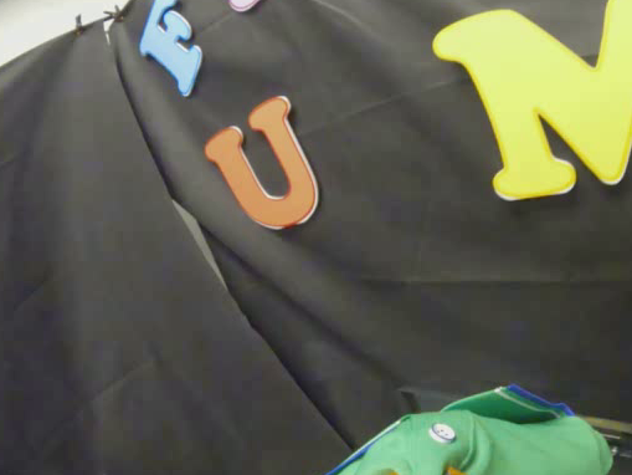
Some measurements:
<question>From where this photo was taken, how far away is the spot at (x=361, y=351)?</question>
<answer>About 101.9cm</answer>
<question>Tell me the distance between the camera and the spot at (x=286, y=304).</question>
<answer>About 114.1cm</answer>
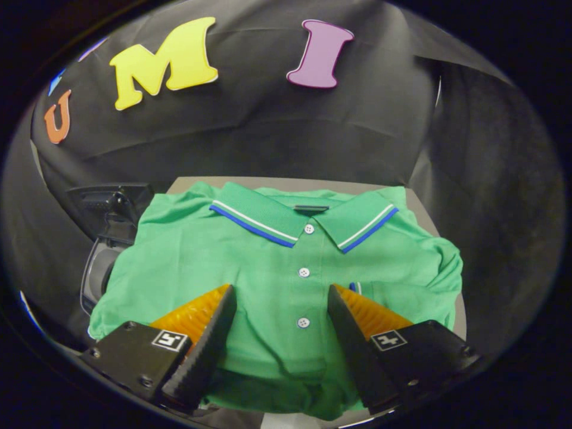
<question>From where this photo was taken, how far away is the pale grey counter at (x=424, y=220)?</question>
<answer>About 20.6cm</answer>
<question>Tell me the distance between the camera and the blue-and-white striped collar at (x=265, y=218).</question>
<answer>About 17.8cm</answer>
